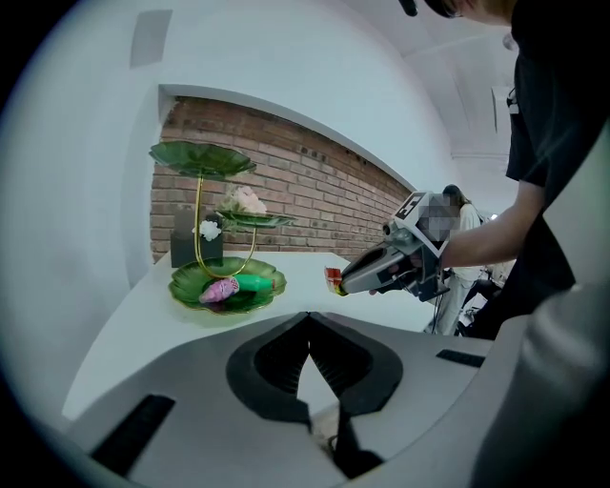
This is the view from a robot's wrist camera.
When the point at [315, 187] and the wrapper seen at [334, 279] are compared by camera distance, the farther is the point at [315, 187].
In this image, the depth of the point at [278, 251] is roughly 0.809 meters.
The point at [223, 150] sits 0.136 meters from the camera.
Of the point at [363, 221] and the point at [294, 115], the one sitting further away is the point at [363, 221].
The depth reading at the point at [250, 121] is 0.551 meters.
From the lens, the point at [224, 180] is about 0.584 meters away.
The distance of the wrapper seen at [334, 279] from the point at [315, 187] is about 0.727 meters.
